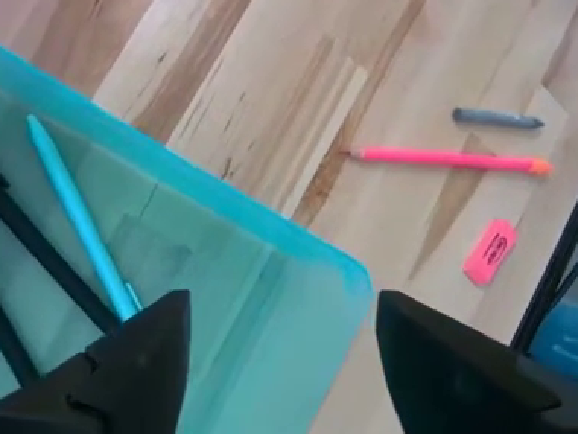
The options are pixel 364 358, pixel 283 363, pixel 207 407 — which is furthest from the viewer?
pixel 364 358

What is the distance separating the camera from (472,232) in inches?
14.87

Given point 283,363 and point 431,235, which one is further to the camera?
point 431,235

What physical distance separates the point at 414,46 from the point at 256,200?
0.508 ft

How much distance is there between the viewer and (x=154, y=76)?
25.9cm

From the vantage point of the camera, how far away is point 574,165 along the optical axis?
42.5 cm

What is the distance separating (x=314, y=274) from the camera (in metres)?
0.315

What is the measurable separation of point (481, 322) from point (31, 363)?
1.043ft

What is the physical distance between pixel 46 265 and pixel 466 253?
28.8 centimetres

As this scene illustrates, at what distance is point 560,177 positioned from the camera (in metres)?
0.418

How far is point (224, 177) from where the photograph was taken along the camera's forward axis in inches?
11.12

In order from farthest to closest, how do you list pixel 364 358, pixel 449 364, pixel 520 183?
pixel 520 183, pixel 364 358, pixel 449 364

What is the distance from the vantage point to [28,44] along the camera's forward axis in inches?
9.04

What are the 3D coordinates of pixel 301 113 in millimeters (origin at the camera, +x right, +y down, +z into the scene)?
(7, -63, 303)

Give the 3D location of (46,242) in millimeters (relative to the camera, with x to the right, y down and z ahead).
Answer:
(-121, 13, 235)

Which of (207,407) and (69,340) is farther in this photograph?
(207,407)

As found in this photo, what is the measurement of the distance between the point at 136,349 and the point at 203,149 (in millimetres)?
212

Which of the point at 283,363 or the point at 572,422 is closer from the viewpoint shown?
the point at 572,422

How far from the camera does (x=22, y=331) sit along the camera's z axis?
0.777 ft

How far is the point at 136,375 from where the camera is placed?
0.217ft

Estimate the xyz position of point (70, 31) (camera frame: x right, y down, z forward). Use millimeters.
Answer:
(-109, -92, 238)

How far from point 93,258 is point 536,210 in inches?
13.32

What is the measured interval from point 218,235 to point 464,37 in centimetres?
22.5
